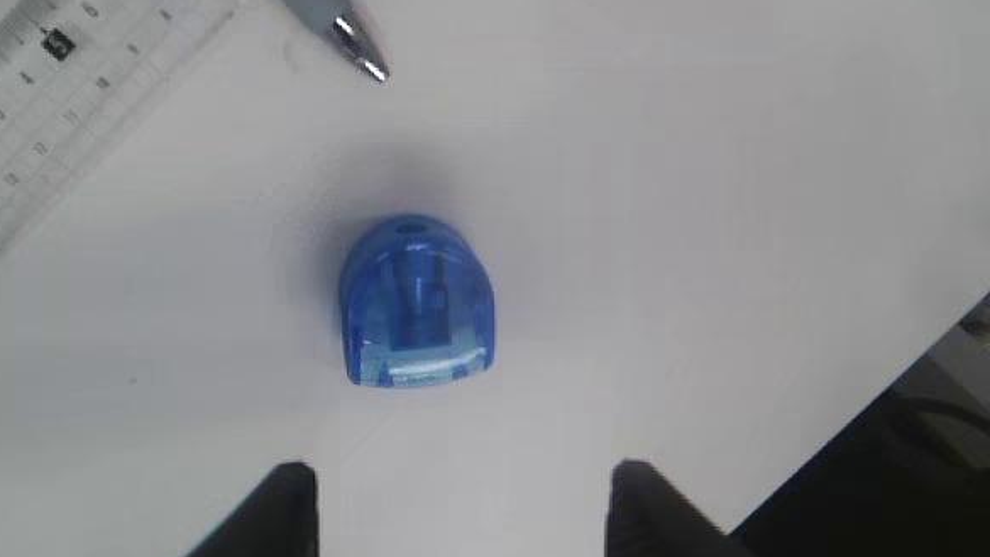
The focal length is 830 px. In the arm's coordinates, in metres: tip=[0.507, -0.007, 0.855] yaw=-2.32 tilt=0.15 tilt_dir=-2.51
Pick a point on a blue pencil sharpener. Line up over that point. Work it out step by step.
Blue pencil sharpener: pixel (417, 293)
Where the gripper would land: (414, 314)
Gap right in the picture ≈ 0.001 m
Gap up in the picture ≈ 0.005 m
Picture right, in the arm's axes = (cos(yaw), sin(yaw)) = (cos(-2.32), sin(-2.32)) = (-0.681, -0.732)
Picture up, in the arm's axes = (-sin(yaw), cos(yaw)) = (0.732, -0.681)
Move = gap right × picture right + gap up × picture up = 0.001 × (-0.681, -0.732) + 0.005 × (0.732, -0.681) = (0.003, -0.004) m
New position = tip + move = (0.507, -0.007) + (0.003, -0.004) = (0.510, -0.011) m
Distance to move = √(0.003² + (-0.004)²) = 0.005 m
Lined up to begin with (within 0.02 m)? 0.005 < 0.02, so yes
